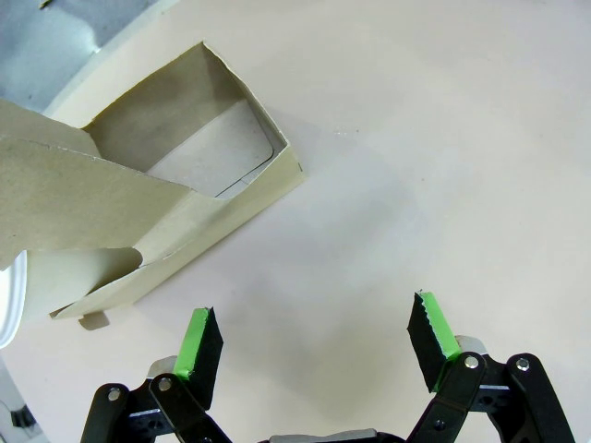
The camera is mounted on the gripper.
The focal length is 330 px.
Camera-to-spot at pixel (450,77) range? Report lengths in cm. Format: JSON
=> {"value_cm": 23.0}
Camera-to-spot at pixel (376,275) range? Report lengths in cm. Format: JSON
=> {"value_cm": 23.0}
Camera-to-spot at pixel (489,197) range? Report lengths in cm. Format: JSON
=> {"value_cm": 22.1}
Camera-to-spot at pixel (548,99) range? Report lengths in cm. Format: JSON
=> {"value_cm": 21.6}
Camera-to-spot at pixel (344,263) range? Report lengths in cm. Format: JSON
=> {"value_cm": 23.4}
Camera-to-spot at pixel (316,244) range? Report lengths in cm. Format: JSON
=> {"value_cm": 23.7}
